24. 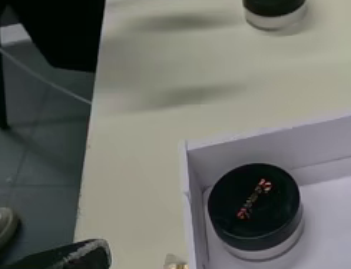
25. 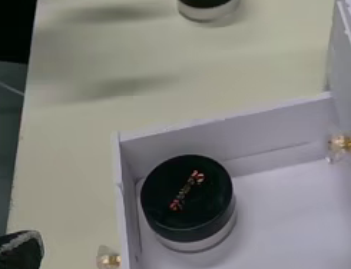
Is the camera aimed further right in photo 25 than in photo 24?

Yes.

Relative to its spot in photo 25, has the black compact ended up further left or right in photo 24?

Right.

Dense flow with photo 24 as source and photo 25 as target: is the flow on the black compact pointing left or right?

Left.

